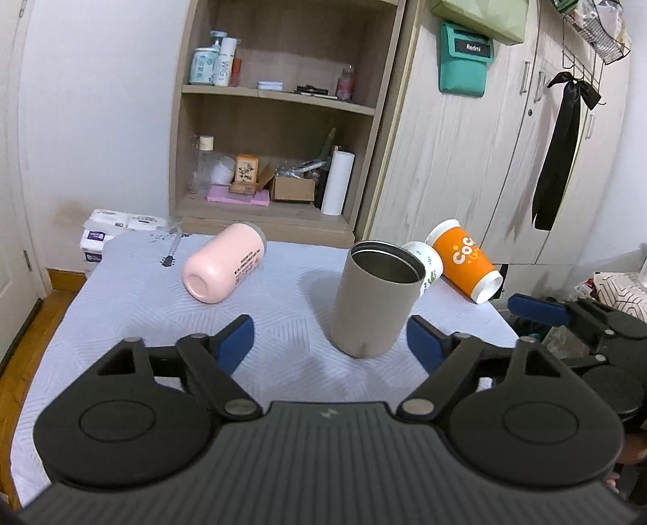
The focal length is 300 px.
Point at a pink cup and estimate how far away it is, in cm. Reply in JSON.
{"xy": [223, 263], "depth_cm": 30.9}
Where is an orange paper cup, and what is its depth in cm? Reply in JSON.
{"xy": [465, 261], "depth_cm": 43.8}
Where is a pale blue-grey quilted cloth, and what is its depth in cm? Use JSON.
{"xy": [134, 307], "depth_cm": 27.8}
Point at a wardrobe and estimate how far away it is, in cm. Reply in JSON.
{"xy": [485, 162], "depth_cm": 71.0}
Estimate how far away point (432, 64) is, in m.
0.564
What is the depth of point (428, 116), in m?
0.627
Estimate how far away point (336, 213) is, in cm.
85.1
